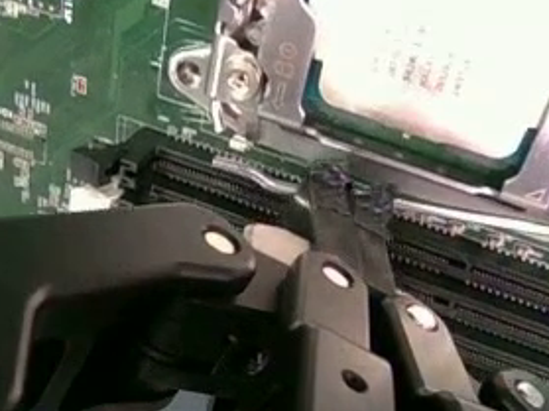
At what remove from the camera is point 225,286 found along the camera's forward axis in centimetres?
10.8

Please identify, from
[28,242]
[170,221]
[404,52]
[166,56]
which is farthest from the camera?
[166,56]

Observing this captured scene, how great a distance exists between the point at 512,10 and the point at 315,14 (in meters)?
0.034

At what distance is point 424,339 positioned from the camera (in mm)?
119

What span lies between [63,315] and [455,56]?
83 millimetres

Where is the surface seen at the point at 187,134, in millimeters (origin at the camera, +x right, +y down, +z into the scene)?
(-19, -15, 172)

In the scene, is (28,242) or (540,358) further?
(540,358)

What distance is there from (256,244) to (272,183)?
1.76 inches

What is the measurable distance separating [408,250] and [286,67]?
0.047m

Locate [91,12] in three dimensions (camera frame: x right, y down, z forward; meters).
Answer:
(-0.038, -0.040, 0.166)

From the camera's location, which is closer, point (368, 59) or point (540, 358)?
point (368, 59)

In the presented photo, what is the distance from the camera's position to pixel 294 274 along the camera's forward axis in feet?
0.382

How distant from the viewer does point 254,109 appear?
0.518ft

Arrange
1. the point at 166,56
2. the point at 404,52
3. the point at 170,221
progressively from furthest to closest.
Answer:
the point at 166,56 → the point at 404,52 → the point at 170,221

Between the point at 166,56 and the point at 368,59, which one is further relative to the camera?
the point at 166,56

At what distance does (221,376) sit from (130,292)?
0.024 metres

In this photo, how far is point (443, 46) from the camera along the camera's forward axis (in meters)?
0.138

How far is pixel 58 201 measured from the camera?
194 mm

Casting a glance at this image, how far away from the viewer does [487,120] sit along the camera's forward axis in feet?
0.466

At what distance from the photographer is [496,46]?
0.444ft

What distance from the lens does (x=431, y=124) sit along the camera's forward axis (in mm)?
146

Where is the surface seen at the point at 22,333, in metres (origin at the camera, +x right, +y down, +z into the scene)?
(-0.025, 0.013, 0.078)
